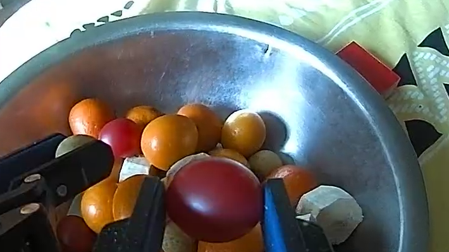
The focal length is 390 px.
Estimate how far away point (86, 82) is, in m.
0.282
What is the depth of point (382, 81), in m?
0.291
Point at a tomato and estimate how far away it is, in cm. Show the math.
Position in the image: (213, 200)
Endpoints: (211, 155), (217, 243)
Size in the image = sqrt((217 - 211)**2 + (243 - 155)**2) = 88 px
True size ~ 2.7 cm
Depth = focal length * true size / size in the image = 390 * 2.7 / 88 = 12.0 cm
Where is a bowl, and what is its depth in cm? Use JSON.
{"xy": [340, 102], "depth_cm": 24.4}
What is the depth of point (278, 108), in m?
0.282
